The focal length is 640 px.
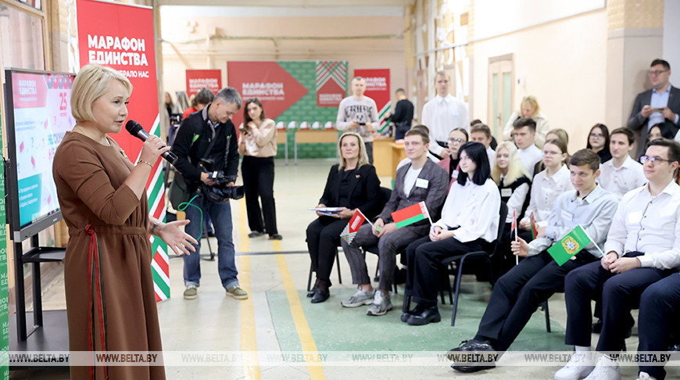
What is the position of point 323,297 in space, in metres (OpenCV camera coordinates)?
(-0.13, 0.84, 5.04)

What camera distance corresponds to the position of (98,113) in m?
2.28

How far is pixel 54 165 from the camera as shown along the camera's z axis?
2.29m

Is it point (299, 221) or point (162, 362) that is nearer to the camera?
point (162, 362)

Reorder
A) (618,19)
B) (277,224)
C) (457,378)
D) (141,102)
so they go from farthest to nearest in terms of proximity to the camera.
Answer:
(277,224) → (618,19) → (141,102) → (457,378)

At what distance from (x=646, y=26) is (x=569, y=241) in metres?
3.55

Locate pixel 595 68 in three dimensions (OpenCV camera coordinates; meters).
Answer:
(2.74, -1.30, 6.88)

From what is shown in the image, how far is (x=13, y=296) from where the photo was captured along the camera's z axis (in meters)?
4.69

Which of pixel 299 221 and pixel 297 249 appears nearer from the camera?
pixel 297 249

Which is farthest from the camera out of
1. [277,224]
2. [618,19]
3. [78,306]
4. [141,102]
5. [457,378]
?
[277,224]

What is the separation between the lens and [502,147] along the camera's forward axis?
530 centimetres

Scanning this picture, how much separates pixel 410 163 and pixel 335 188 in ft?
2.13

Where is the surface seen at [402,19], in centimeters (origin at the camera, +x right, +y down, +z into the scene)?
(167, -454, 1706)

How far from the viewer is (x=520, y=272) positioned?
3.88 metres

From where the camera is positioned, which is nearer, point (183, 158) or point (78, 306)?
point (78, 306)

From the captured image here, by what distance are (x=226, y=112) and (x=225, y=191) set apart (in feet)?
2.00

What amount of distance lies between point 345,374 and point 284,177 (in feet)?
32.3

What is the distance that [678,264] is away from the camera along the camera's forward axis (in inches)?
133

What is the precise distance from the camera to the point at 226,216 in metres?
5.16

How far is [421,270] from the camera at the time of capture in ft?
14.6

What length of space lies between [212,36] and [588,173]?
14166 millimetres

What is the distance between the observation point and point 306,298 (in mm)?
5137

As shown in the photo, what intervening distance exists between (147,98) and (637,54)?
460cm
